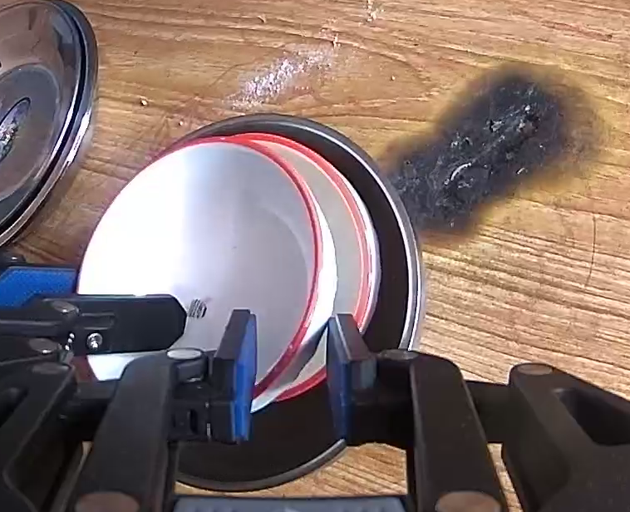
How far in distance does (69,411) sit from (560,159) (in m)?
0.19

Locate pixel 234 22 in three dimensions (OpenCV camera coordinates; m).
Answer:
(-0.041, -0.119, 0.298)

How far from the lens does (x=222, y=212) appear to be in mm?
173

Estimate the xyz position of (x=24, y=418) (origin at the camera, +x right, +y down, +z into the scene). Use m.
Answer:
(-0.038, 0.022, 0.073)

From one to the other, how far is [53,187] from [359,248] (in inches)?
7.13

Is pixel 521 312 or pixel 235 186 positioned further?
pixel 521 312

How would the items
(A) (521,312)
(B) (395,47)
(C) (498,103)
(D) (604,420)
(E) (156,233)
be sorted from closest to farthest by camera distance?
(D) (604,420) → (E) (156,233) → (A) (521,312) → (C) (498,103) → (B) (395,47)

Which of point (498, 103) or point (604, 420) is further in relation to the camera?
point (498, 103)

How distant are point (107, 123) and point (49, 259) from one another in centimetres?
8.0

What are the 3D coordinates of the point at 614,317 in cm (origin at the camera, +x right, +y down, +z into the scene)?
(10.4, 2.4, 19.5)

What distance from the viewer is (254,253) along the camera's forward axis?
168 millimetres

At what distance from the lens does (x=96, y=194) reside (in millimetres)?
304

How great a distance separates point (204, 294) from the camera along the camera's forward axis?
6.88 inches

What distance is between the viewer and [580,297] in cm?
20.2

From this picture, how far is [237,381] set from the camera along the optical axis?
0.361 feet

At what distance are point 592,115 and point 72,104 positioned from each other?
240mm

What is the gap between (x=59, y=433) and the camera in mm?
78

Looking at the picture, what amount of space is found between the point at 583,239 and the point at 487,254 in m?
0.04

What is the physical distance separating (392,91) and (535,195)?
0.251ft

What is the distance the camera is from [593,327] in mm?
197

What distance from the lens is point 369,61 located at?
0.26m

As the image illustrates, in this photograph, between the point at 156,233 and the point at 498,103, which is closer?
the point at 156,233

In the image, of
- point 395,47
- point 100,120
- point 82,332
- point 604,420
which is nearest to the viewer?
point 604,420
